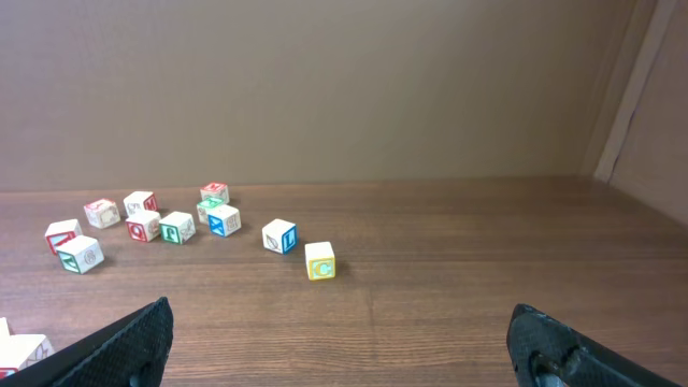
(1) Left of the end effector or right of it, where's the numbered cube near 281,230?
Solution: Left.
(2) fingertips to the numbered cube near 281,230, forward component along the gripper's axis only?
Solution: 11.8 inches.
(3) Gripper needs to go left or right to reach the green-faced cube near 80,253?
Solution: Left.
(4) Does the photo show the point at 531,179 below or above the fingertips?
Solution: Above.
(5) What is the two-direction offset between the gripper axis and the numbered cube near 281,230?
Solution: Left: 3.0 inches, then down: 5.9 inches.
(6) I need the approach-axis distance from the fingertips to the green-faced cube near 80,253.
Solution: 10.0 inches.
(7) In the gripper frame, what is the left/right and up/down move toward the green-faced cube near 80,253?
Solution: Left: 11.7 inches, then down: 6.1 inches.
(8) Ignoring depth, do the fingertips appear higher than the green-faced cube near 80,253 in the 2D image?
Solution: No.
